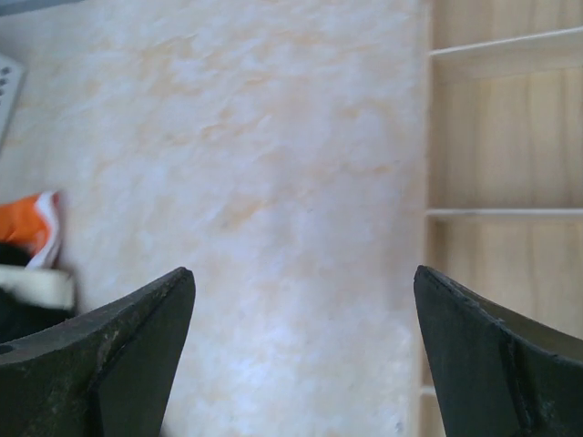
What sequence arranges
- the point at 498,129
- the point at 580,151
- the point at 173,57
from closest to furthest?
the point at 580,151 → the point at 498,129 → the point at 173,57

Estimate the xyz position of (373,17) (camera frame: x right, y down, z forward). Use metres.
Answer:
(0.071, -0.173, 0.335)

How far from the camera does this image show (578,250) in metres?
0.24

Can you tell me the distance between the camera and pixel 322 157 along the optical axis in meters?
0.34

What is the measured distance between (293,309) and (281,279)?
0.090 ft

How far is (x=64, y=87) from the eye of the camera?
505 mm

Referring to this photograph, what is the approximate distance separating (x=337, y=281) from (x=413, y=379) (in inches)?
3.61

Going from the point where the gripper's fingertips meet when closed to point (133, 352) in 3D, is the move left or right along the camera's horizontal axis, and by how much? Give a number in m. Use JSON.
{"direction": "left", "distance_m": 0.044}

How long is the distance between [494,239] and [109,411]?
0.842 ft

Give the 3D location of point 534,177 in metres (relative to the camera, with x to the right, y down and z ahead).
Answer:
(0.168, -0.029, 0.262)

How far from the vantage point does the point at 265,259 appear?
13.78 inches

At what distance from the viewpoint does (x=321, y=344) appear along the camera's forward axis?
0.32 meters

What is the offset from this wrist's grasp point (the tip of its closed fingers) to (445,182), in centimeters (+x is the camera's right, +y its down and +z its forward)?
(11.0, -4.8, 13.9)

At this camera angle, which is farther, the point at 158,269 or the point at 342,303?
the point at 158,269

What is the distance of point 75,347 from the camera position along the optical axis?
7.7cm

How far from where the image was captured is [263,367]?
0.34m

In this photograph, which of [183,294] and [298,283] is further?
[298,283]

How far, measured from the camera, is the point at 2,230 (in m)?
0.51

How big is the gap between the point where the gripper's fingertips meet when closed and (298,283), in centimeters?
18.7

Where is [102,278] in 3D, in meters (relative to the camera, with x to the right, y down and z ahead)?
(-0.203, 0.064, 0.434)

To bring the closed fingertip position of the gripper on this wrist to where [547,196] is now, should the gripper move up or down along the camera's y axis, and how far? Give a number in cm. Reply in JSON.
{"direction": "up", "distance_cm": 3.7}

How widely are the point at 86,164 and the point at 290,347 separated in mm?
322

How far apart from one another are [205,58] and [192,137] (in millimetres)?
84

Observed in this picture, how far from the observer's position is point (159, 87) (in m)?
0.43

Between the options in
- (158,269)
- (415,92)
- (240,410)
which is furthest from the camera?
(158,269)

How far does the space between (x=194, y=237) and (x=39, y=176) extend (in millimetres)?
257

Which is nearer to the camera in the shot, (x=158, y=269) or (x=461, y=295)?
(x=461, y=295)
